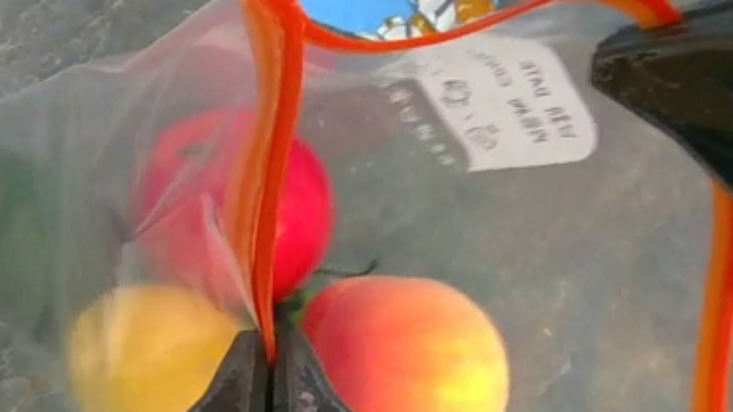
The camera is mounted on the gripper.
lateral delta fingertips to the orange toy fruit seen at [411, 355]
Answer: 4.5 cm to the right
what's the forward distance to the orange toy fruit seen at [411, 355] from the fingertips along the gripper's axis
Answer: ~5.6 cm
